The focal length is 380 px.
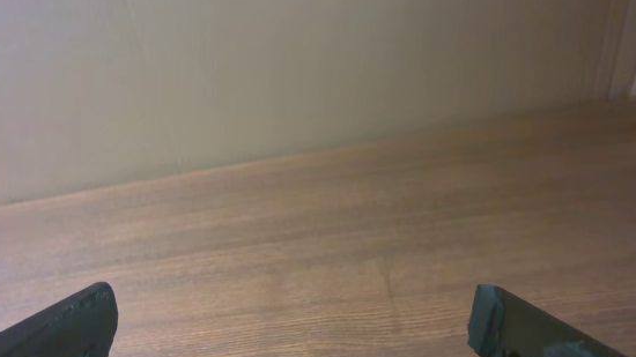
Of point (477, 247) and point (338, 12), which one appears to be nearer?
point (477, 247)

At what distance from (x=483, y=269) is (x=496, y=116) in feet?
1.27

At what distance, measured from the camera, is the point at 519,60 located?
2.003 ft

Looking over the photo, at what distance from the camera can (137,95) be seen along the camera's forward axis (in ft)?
1.93

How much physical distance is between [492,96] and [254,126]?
1.314 feet

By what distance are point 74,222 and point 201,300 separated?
12.50 inches

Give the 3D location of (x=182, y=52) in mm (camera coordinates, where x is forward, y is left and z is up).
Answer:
(563, 211, 196)

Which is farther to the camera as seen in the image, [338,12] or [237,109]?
[237,109]

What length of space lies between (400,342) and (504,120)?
0.47m

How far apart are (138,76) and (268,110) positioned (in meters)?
0.21

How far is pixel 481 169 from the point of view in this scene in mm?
504

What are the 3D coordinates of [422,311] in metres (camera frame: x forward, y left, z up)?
(0.318, -0.086, -0.110)

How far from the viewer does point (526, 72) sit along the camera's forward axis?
2.033ft

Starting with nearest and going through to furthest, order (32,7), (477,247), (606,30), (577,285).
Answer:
1. (577,285)
2. (477,247)
3. (32,7)
4. (606,30)

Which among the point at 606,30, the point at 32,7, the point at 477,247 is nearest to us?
the point at 477,247

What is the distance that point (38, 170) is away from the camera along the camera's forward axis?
2.074 ft

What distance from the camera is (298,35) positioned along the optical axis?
56.6 cm

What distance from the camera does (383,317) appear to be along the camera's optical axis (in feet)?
1.05

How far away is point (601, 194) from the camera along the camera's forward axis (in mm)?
419

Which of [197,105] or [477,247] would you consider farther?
[197,105]

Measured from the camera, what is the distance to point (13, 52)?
54.1 cm

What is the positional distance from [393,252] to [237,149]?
359 millimetres

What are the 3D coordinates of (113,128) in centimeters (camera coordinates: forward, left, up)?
(61.0, 34.4, 8.4)
